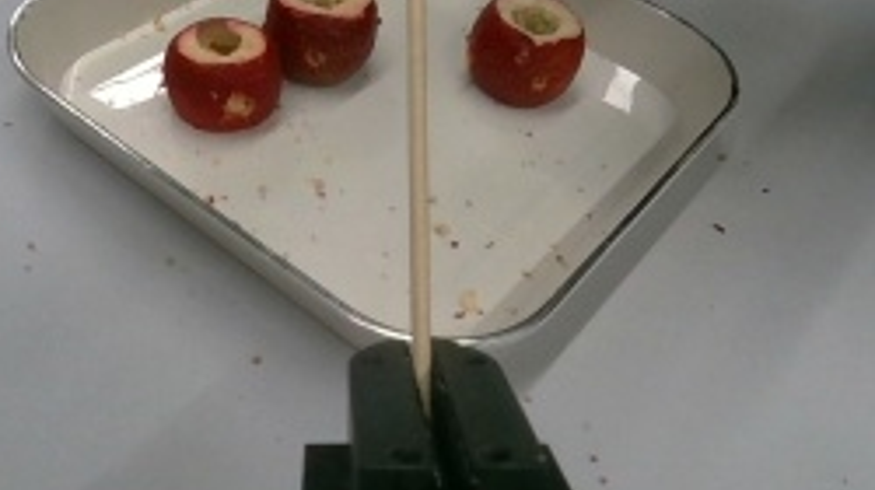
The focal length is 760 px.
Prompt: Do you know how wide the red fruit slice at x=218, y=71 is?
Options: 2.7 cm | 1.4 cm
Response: 2.7 cm

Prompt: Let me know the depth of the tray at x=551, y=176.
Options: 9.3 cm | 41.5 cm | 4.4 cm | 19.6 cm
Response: 19.6 cm

